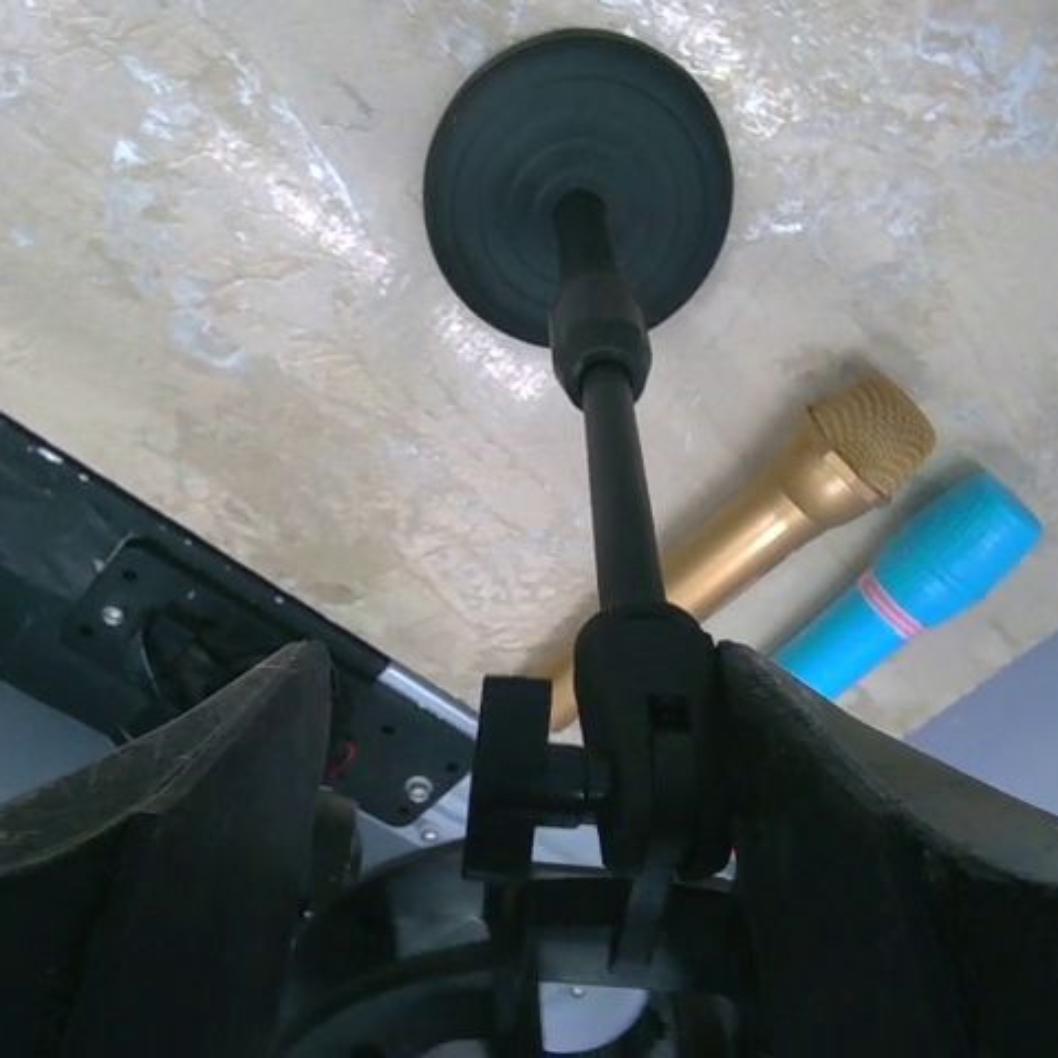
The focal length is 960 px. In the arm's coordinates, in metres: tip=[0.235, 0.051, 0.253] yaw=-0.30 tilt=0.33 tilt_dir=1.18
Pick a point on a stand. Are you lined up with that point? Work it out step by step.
Stand: pixel (578, 155)
Spot straight below the gripper: (514, 711)
Error right in the picture ≈ 0.027 m
Error up in the picture ≈ 0.058 m
Picture right, in the arm's axes = (cos(yaw), sin(yaw)) = (cos(-0.30), sin(-0.30)) = (0.955, -0.296)
Picture up, in the arm's axes = (-sin(yaw), cos(yaw)) = (0.296, 0.955)
Move = error right · picture right + error up · picture up = 0.027 · (0.955, -0.296) + 0.058 · (0.296, 0.955) = (0.043, 0.047) m
New position = tip + move = (0.235, 0.051) + (0.043, 0.047) = (0.278, 0.098) m
Distance to move = √(0.043² + 0.047²) = 0.064 m
Lined up (within 0.02 m)? 0.064 ≥ 0.02, so no
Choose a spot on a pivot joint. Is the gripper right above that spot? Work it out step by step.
Pivot joint: pixel (655, 706)
Spot straight below the gripper: (514, 711)
Error right in the picture ≈ 0.021 m
Error up in the picture ≈ 0.007 m
Picture right, in the arm's axes = (cos(yaw), sin(yaw)) = (cos(-0.30), sin(-0.30)) = (0.955, -0.296)
Picture up, in the arm's axes = (-sin(yaw), cos(yaw)) = (0.296, 0.955)
Move = error right · picture right + error up · picture up = 0.021 · (0.955, -0.296) + 0.007 · (0.296, 0.955) = (0.022, 0.000) m
New position = tip + move = (0.235, 0.051) + (0.022, 0.000) = (0.257, 0.051) m
Distance to move = √(0.022² + 0.000²) = 0.022 m
Lined up (within 0.02 m)? 0.022 ≥ 0.02, so no
